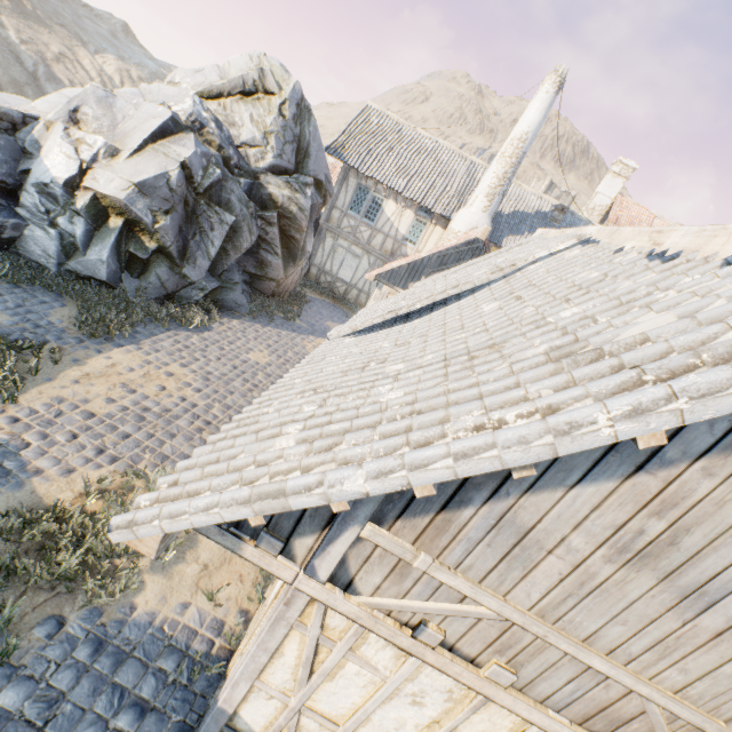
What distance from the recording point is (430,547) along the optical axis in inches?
78.8

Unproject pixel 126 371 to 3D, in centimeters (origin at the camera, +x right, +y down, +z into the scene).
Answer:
(-493, 11, 754)

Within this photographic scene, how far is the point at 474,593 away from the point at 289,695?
217cm

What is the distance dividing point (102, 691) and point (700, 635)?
16.5 feet

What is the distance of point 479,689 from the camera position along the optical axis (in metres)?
2.22

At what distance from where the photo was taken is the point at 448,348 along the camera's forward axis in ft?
10.3

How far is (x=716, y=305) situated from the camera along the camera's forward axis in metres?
1.78

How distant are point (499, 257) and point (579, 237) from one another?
1909 millimetres

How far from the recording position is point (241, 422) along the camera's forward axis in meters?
3.08

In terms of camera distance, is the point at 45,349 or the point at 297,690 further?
the point at 45,349

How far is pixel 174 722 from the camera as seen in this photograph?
3.69m

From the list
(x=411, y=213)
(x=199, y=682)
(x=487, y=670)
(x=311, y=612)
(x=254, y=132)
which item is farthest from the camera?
(x=411, y=213)

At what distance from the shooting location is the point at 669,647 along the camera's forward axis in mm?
1901

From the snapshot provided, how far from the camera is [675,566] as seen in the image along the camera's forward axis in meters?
1.74

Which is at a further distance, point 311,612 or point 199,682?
point 199,682

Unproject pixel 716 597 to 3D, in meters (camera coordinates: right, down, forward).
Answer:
(1.68, 1.11, 1.75)

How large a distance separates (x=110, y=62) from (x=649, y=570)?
227ft

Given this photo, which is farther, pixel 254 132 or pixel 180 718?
pixel 254 132

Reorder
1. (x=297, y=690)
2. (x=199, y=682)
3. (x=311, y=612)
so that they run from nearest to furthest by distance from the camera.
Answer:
(x=311, y=612) → (x=297, y=690) → (x=199, y=682)

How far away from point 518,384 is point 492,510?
0.66 metres

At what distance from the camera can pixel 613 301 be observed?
7.89 ft

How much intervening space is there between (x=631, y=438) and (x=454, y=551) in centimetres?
108

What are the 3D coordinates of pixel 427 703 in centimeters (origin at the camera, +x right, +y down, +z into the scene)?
(46, 252, 272)
